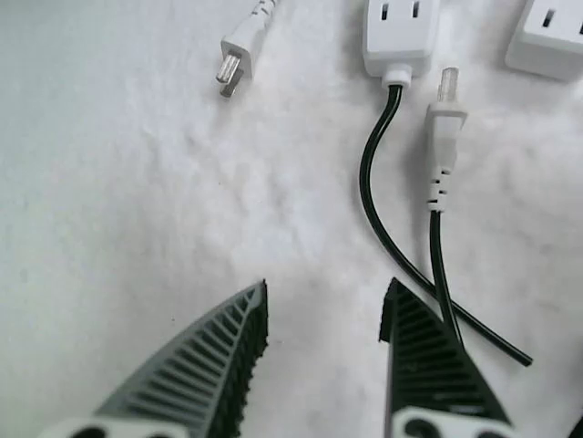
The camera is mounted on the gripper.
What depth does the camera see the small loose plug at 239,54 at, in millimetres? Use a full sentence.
Along the camera's viewing axis, the small loose plug at 239,54 is 158 mm out.
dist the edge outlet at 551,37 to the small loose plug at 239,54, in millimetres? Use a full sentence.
The Euclidean distance from the edge outlet at 551,37 to the small loose plug at 239,54 measures 105 mm.
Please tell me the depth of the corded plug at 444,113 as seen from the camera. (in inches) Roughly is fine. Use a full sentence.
In camera coordinates, the corded plug at 444,113 has a depth of 5 in.
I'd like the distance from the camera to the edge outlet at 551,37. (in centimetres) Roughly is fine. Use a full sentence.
From the lens, the edge outlet at 551,37 is about 13 cm away.
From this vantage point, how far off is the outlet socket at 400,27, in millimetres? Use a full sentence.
The camera is separated from the outlet socket at 400,27 by 142 mm.
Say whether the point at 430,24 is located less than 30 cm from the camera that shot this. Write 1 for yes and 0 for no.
1
